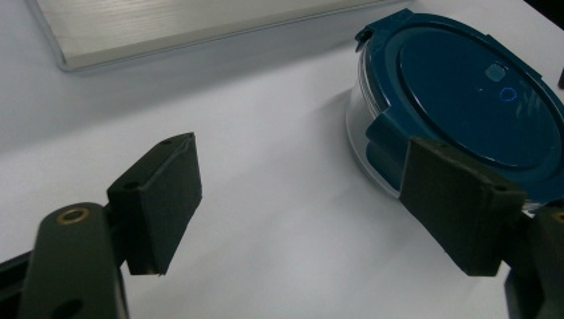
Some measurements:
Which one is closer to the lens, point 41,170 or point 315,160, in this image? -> point 41,170
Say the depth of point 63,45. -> around 18.3 centimeters
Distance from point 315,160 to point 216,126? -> around 7.4 centimeters
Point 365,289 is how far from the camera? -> around 17.2 centimeters
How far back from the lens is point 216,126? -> around 19.9 centimeters
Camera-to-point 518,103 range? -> around 18.4 centimeters
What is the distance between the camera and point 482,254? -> around 7.7 centimeters
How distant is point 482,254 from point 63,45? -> around 24.2 centimeters
